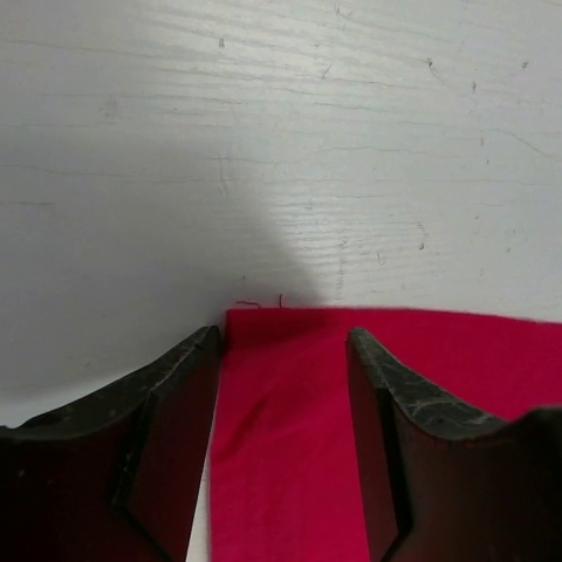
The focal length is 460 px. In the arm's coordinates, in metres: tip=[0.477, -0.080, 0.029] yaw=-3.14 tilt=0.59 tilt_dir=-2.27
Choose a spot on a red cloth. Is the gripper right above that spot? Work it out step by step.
Red cloth: pixel (285, 477)
Spot straight below the gripper: (271, 324)
Offset right in the picture: about 0.005 m
Offset up in the picture: about -0.078 m
Picture right, in the arm's axes = (cos(yaw), sin(yaw)) = (cos(-3.14), sin(-3.14)) = (-1.000, -0.002)
Picture up, in the arm's axes = (-sin(yaw), cos(yaw)) = (0.002, -1.000)
Move = offset right * picture right + offset up * picture up = 0.005 * (-1.000, -0.002) + (-0.078) * (0.002, -1.000) = (-0.005, 0.078) m
New position = tip + move = (0.477, -0.080) + (-0.005, 0.078) = (0.472, -0.002) m
Distance to move = sqrt((-0.005)^2 + 0.078^2) = 0.078 m
Lined up (within 0.02 m)? 0.078 >= 0.02, so no
